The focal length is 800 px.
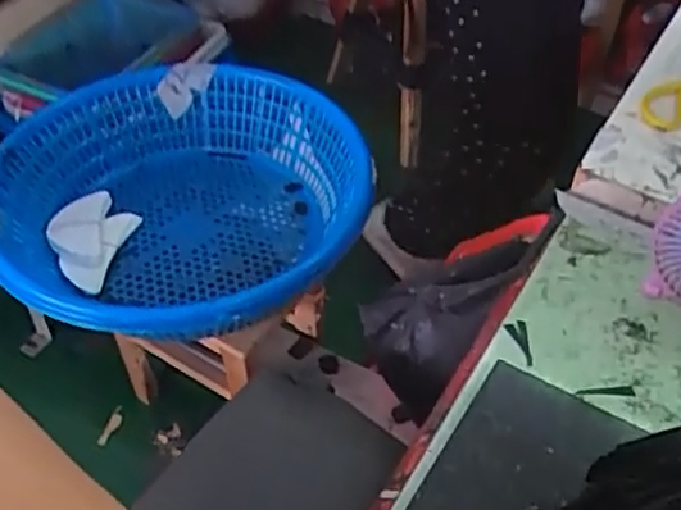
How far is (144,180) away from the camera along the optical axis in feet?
4.34

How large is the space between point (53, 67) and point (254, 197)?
30.68 inches

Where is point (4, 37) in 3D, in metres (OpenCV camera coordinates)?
(-0.736, -0.477, 1.800)

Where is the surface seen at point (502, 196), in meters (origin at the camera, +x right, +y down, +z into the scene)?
(0.324, -0.117, 1.597)

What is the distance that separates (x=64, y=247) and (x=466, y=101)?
724mm

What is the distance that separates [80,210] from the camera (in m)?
1.23

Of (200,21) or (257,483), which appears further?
(200,21)

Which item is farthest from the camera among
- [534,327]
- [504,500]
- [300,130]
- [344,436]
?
[300,130]

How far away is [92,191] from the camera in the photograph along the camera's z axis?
4.216 feet

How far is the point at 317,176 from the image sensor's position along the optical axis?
129.4cm

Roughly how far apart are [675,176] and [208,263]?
0.65m

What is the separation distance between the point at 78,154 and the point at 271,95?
1.042ft

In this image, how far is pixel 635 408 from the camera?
696mm

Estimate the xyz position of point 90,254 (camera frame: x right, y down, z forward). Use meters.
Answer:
(-0.362, -0.001, 1.185)

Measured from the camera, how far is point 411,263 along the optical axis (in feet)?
5.32

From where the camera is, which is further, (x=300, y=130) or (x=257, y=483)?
(x=300, y=130)

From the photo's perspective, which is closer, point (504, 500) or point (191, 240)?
point (504, 500)

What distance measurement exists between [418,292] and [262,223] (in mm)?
385

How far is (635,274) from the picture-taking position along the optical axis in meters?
0.81

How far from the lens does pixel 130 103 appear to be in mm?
1332

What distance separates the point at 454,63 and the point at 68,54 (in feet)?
3.01

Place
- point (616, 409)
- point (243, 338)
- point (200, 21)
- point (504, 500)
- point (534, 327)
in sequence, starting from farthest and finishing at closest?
point (200, 21) → point (243, 338) → point (534, 327) → point (616, 409) → point (504, 500)

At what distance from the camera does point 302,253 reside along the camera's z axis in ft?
3.99
